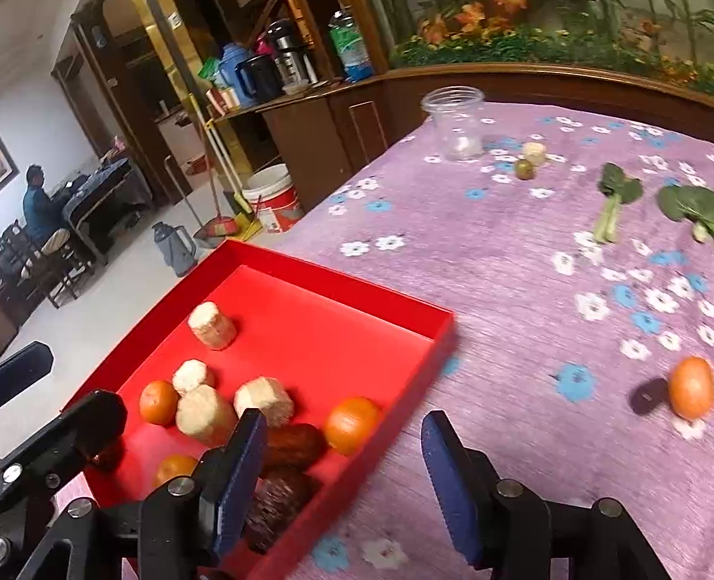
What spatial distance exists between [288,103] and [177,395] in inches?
58.44

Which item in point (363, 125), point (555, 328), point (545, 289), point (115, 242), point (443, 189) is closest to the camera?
point (555, 328)

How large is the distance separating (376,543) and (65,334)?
3057 millimetres

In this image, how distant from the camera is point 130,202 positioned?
339.2 cm

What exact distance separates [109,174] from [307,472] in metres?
3.822

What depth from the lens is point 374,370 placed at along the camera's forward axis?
8.95 inches

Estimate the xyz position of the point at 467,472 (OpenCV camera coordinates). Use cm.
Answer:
(2.9, 4.5, 7.9)

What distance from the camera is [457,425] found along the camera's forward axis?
0.188 m

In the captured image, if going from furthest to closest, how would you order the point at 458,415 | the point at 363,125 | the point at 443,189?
the point at 363,125 > the point at 443,189 > the point at 458,415

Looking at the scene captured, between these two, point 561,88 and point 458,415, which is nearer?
point 458,415

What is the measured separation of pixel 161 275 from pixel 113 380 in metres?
2.230

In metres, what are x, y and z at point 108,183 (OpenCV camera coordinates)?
(-2.433, -1.130, 2.834)

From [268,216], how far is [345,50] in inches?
40.01

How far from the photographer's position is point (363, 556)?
0.472 ft

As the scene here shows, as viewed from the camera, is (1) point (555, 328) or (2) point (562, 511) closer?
(2) point (562, 511)

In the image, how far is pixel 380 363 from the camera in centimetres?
23.0

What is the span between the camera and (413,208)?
370mm

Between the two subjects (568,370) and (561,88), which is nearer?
(568,370)

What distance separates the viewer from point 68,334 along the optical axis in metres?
2.106

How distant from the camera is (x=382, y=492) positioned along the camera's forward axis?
0.556ft

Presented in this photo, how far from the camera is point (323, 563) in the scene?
0.475ft

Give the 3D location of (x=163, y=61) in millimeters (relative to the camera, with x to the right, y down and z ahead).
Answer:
(-1187, -1487, 1687)

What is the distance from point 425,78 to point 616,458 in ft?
4.508
